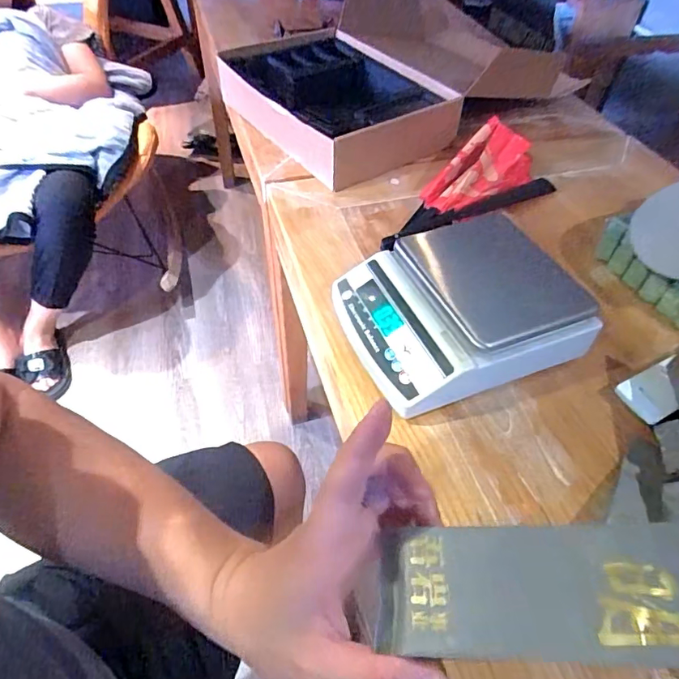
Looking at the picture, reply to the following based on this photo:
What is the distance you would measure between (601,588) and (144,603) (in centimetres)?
40.8

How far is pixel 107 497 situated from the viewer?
31.9 centimetres

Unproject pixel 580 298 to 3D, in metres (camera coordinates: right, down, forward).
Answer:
(0.254, -0.043, 0.513)

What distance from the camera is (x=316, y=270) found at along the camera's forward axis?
25.04 inches

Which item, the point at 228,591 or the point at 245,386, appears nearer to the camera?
the point at 228,591

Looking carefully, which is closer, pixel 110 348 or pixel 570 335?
pixel 570 335

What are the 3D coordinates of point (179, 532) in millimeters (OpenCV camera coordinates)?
(-98, 118, 299)

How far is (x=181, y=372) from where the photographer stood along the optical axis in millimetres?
1420

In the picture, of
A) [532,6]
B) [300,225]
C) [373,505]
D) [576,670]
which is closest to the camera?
[373,505]

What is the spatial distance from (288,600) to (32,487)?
8.18 inches

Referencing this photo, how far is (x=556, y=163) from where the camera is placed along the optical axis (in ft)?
2.71

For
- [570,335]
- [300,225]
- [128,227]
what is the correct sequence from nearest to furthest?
[570,335]
[300,225]
[128,227]

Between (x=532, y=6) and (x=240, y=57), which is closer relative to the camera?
(x=240, y=57)

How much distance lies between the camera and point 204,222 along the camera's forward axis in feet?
5.82

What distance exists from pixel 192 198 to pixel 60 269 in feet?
2.98

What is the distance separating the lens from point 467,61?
1.10m

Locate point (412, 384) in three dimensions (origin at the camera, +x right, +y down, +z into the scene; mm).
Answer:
(71, 44, 480)

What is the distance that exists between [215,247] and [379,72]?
3.260ft

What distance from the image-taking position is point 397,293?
21.22 inches

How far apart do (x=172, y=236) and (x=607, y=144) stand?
138.2cm

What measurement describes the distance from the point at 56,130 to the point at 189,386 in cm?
77.0

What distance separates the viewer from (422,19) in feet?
3.63

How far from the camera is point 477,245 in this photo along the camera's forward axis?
55.5 centimetres
